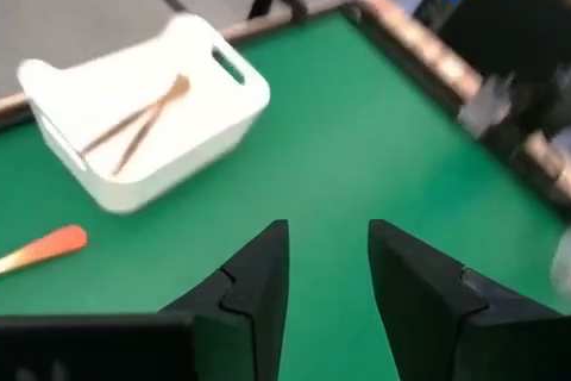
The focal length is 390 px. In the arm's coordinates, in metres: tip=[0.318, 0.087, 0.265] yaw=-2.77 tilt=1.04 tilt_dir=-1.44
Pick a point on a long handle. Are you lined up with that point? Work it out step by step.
Long handle: at (64, 242)
Spot straight below the gripper: (180, 379)
Gap right in the picture ≈ -0.117 m
Gap up in the picture ≈ 0.097 m
Picture right, in the arm's axes = (cos(yaw), sin(yaw)) = (cos(-2.77), sin(-2.77)) = (-0.932, -0.363)
Picture up, in the arm's axes = (-sin(yaw), cos(yaw)) = (0.363, -0.932)
Move = gap right * picture right + gap up * picture up = -0.117 * (-0.932, -0.363) + 0.097 * (0.363, -0.932) = (0.144, -0.048) m
Goal = tip + move = (0.318, 0.087) + (0.144, -0.048) = (0.462, 0.039) m
Length of the move = sqrt(0.144^2 + (-0.048)^2) = 0.152 m
Lined up (within 0.02 m)? 0.152 >= 0.02, so no
